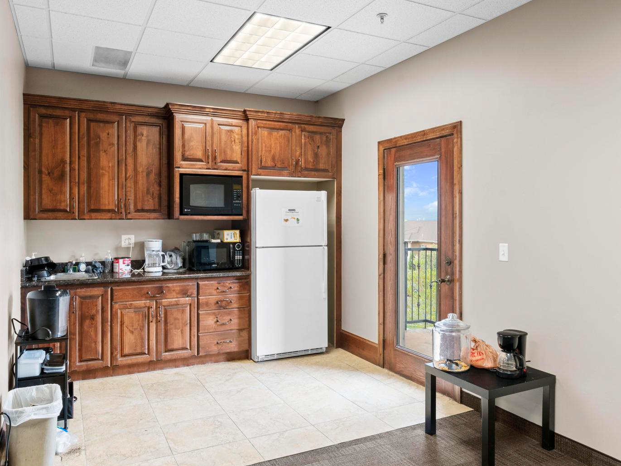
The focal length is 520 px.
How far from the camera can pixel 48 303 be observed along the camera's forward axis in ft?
11.0

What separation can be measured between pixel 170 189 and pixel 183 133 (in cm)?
53

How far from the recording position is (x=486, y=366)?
3.14m

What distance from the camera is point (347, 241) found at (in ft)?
17.0

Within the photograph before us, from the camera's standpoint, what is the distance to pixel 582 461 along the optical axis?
284cm

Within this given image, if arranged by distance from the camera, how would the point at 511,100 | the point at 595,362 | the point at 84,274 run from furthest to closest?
1. the point at 84,274
2. the point at 511,100
3. the point at 595,362

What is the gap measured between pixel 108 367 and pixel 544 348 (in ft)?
11.1

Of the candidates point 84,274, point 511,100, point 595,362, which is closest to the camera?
point 595,362

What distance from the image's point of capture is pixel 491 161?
346 centimetres

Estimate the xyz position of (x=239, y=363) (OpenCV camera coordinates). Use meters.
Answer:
(-0.65, 1.18, 4.83)

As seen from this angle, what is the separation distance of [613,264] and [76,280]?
3808 millimetres

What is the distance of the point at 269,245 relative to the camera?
16.0ft

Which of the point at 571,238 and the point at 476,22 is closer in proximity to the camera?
the point at 571,238

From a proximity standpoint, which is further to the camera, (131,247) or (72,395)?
(131,247)

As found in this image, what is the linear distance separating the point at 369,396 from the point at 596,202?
2103 millimetres

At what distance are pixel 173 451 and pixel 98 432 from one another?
1.93ft

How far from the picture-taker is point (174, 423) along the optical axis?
346 centimetres

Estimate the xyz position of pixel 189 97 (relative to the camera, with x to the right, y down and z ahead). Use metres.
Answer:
(-1.20, -1.35, 5.18)

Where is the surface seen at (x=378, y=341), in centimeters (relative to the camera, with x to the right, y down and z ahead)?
(61, 97, 469)

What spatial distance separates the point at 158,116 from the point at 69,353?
2.18m

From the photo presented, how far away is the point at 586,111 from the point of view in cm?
281

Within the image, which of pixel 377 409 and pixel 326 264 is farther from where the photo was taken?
pixel 326 264

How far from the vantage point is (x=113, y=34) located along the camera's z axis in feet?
12.1
